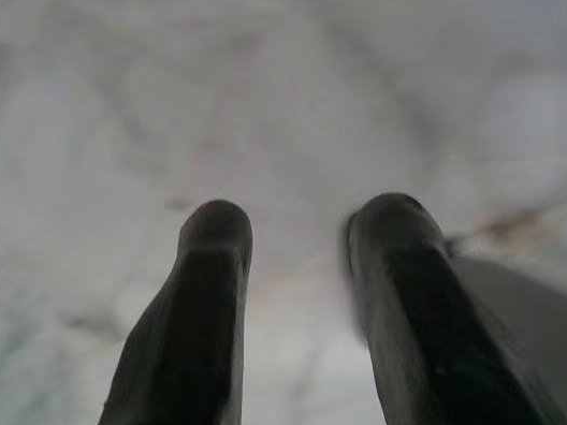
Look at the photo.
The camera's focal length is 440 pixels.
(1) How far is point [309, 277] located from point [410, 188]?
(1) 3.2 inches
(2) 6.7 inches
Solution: (2)
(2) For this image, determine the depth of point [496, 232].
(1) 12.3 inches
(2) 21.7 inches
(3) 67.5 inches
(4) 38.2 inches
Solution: (2)
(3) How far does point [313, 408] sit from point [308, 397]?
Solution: 0.6 inches.
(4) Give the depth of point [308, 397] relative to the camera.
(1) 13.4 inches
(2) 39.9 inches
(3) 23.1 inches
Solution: (3)
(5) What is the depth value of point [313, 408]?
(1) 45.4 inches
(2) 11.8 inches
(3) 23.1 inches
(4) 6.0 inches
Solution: (3)
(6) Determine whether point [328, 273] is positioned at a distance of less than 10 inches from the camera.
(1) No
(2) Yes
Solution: (1)
